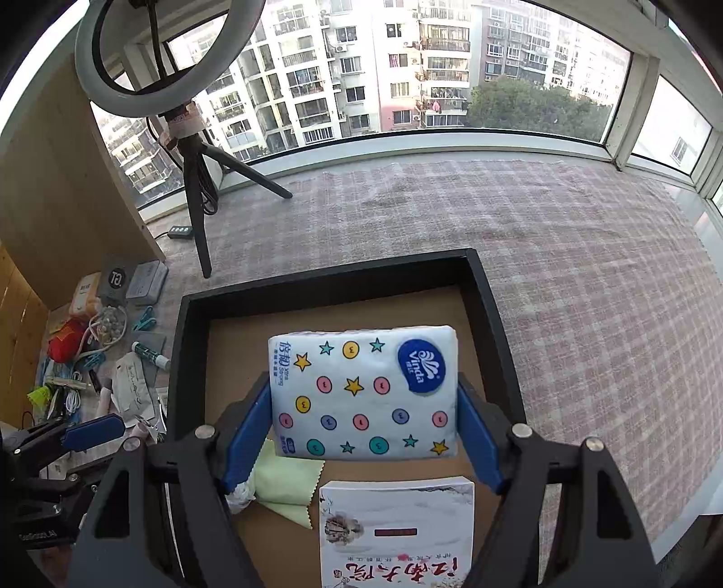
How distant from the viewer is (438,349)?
0.090 metres

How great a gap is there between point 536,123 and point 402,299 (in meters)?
0.533

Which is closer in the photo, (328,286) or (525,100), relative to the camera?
(328,286)

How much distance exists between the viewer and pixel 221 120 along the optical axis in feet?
1.453

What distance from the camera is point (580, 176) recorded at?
36.4 centimetres

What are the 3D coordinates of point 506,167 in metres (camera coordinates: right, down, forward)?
(0.232, -0.215, 0.378)

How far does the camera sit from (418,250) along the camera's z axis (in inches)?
12.15

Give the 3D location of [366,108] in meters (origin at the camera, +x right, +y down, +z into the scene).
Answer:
(0.004, -0.381, 0.463)

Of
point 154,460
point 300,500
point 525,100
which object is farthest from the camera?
point 525,100

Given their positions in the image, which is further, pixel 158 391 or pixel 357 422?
pixel 158 391

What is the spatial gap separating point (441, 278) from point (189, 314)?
0.861 feet

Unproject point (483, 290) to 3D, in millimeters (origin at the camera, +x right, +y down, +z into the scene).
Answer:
(104, -8, 229)

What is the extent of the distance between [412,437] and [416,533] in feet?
0.454

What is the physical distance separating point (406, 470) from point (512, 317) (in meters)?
0.181

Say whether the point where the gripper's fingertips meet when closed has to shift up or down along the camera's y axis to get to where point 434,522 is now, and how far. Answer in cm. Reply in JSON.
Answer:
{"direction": "down", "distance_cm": 12.6}

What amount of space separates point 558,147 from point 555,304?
36.9 centimetres

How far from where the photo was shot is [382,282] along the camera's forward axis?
264mm

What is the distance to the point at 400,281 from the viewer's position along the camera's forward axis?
265 mm

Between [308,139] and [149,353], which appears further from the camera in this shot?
[308,139]

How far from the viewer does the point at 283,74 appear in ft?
1.328

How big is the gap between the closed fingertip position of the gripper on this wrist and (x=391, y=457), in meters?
0.047

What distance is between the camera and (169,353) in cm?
27.3

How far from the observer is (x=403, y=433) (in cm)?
8.7

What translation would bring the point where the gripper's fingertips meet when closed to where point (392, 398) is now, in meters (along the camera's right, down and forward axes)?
(0.008, -0.003, -0.040)

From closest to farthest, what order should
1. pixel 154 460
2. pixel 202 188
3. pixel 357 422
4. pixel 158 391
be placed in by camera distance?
pixel 154 460 → pixel 357 422 → pixel 158 391 → pixel 202 188

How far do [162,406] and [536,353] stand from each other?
1.309ft

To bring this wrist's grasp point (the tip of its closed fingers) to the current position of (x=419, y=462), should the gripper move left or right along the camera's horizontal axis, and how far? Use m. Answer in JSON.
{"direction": "right", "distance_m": 0.044}
